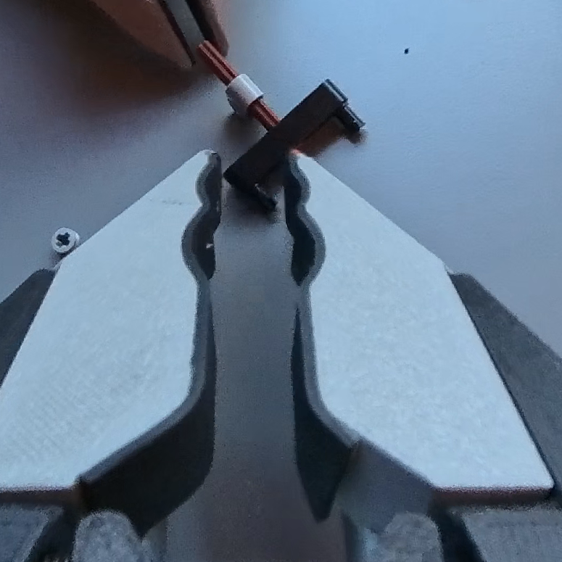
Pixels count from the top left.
Quick one: depth of the surface at (80, 315)? Use millimetres. Number only.
86

For this image, is the camera closer to the surface at (513, 222) or not, when compared with the surface at (170, 114)? (yes/no)
Yes

Quick one: depth of the surface at (290, 56)? Use millimetres. Number only.
166

How far is the surface at (513, 222) from the surface at (534, 67)? Use millimetres. Number only.
43

what depth is the surface at (534, 67) at
Use millimetres. Number only.
152

